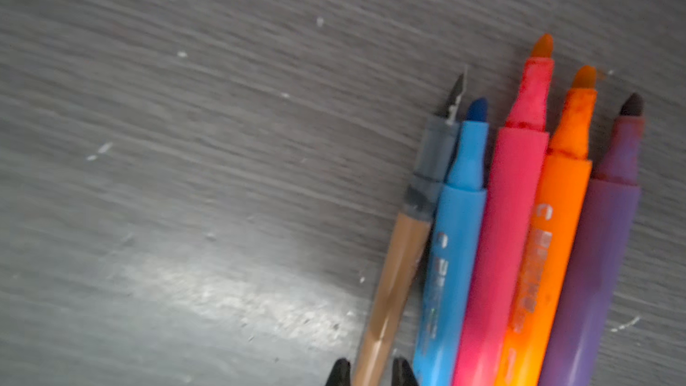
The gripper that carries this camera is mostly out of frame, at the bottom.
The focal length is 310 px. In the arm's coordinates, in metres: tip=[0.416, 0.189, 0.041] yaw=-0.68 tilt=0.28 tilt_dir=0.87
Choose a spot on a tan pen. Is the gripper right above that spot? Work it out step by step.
Tan pen: pixel (395, 272)
Where the gripper would land: (380, 339)
Gap right in the image ≈ 0.005 m
Gap up in the image ≈ 0.024 m
Image right, in the arm's axes = (cos(yaw), sin(yaw)) = (cos(-0.68), sin(-0.68)) = (0.778, -0.629)
Image up, in the arm's axes = (-sin(yaw), cos(yaw)) = (0.629, 0.778)
Move = gap right * image right + gap up * image up = 0.005 * (0.778, -0.629) + 0.024 * (0.629, 0.778) = (0.019, 0.016) m
New position = tip + move = (0.416, 0.189) + (0.019, 0.016) = (0.435, 0.205) m
Distance to move = sqrt(0.019^2 + 0.016^2) = 0.025 m
Lined up (within 0.02 m)? 0.025 >= 0.02, so no
